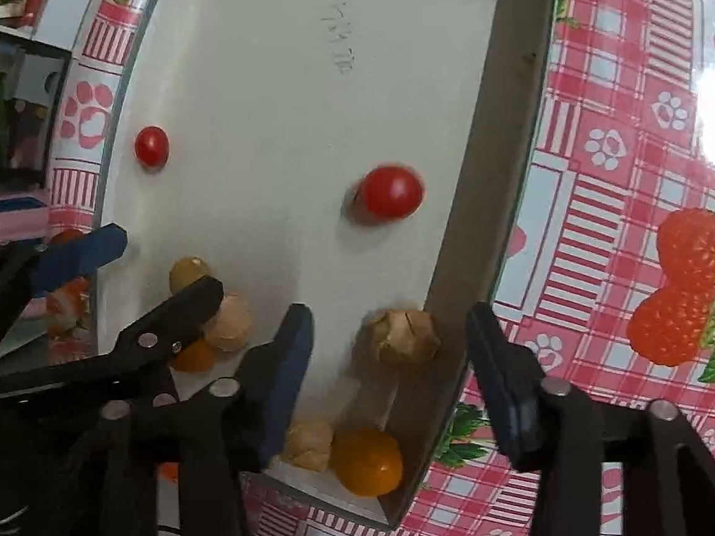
need width of the blurred red tomato
(A) 0.6 inches (B) 1.0 inches
Answer: B
Tell me how far it is between the small orange at (367, 462) and the blurred red tomato at (390, 190).
(A) 4.8 inches (B) 8.6 inches (C) 2.7 inches (D) 1.5 inches
Answer: A
Tell me how far into the scene the blurred red tomato sits, measured from the camera.
(A) 3.1 inches (B) 5.9 inches
Answer: B
